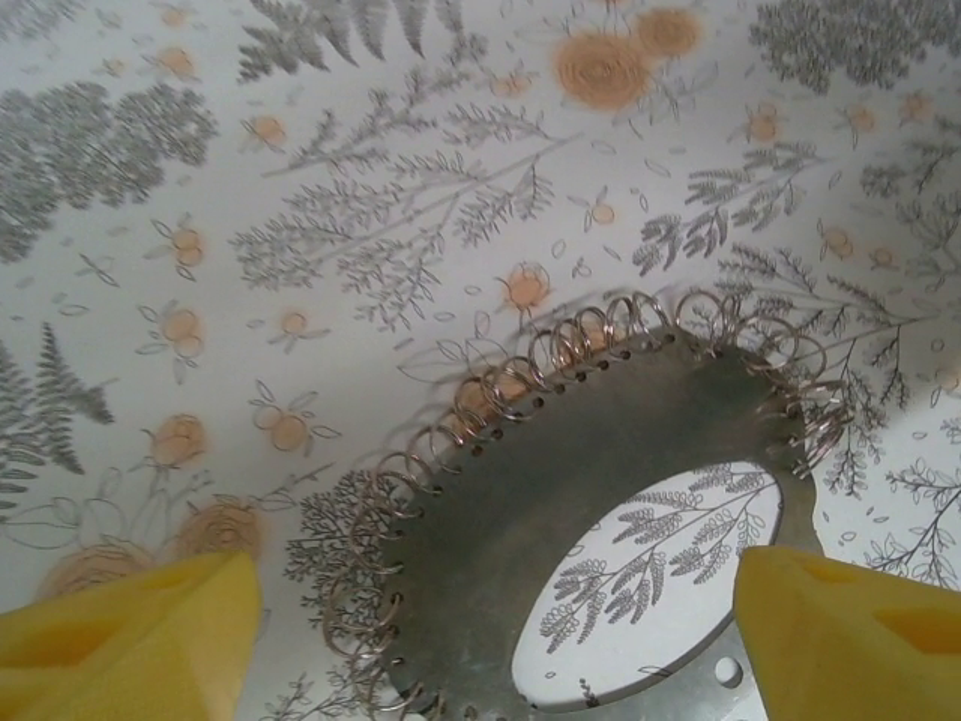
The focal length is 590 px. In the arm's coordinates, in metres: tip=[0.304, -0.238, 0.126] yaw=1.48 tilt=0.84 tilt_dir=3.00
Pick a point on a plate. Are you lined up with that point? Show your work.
Plate: pixel (601, 451)
Going straight down, the gripper lands at: (478, 586)
Error right in the image ≈ 0.044 m
Error up in the image ≈ 0.044 m
Image right, in the arm's axes = (cos(yaw), sin(yaw)) = (cos(1.48), sin(1.48)) = (0.091, 0.996)
Image up, in the arm's axes = (-sin(yaw), cos(yaw)) = (-0.996, 0.091)
Move = error right * image right + error up * image up = 0.044 * (0.091, 0.996) + 0.044 * (-0.996, 0.091) = (-0.040, 0.048) m
Goal = tip + move = (0.304, -0.238) + (-0.040, 0.048) = (0.264, -0.190) m
Distance to move = sqrt((-0.040)^2 + 0.048^2) = 0.062 m
Lined up (within 0.02 m)? 0.062 >= 0.02, so no
